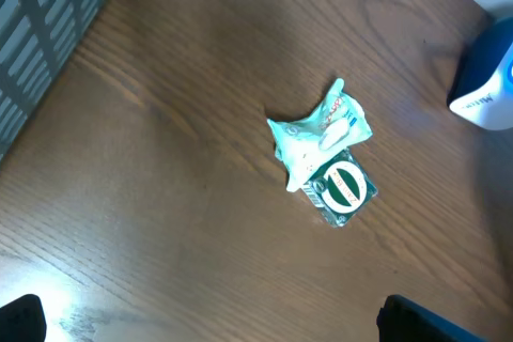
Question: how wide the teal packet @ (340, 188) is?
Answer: Probably around 2.6 inches.

